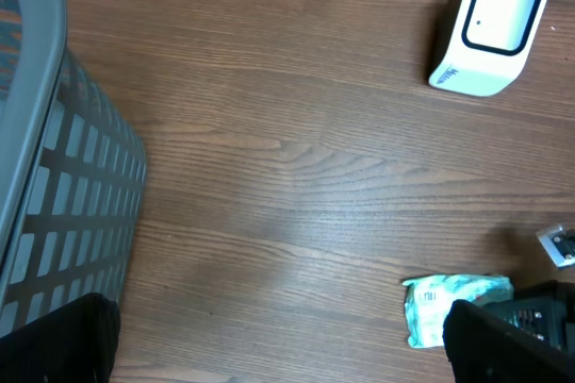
How much further along its pointing direction must the tool tip go to reach the level of the grey basket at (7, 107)? Answer in centimetres.
6.7
The grey basket — how much sideways and how much up or down to line up? Answer in centimetres. Use signs: + is right and up.
[-10.8, 4.2]
